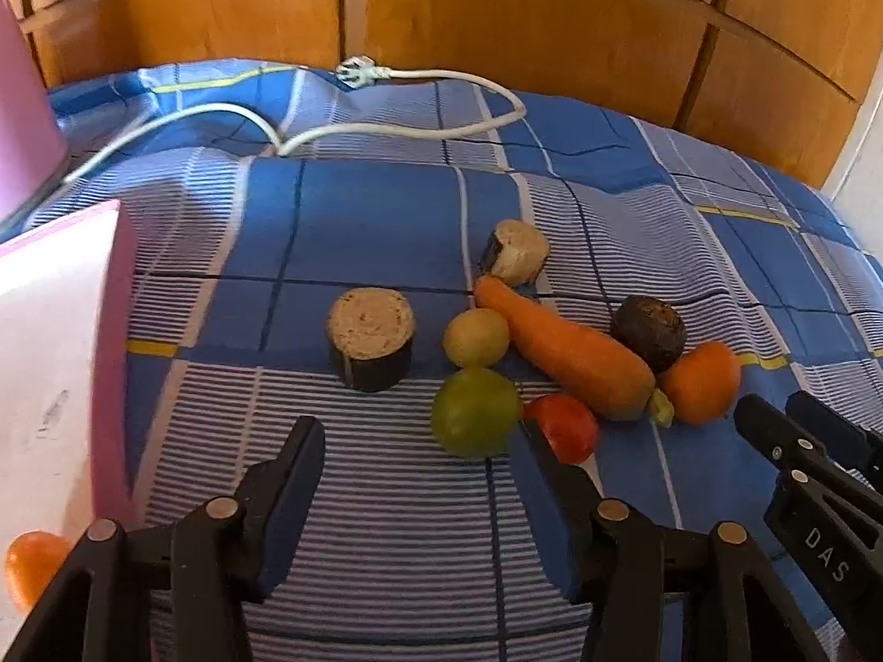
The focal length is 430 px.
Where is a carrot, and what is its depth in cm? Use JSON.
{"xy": [565, 351], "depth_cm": 16.9}
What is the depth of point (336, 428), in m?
0.16
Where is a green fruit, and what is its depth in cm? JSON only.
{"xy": [475, 412], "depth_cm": 14.2}
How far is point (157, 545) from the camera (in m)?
0.06
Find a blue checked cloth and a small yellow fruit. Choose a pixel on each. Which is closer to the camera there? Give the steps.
Blue checked cloth: at (391, 510), depth ≈ 13.9 cm
Small yellow fruit: at (476, 336), depth ≈ 17.2 cm
Comparison: 13.9 < 17.2
Answer: blue checked cloth
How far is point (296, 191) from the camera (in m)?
0.23
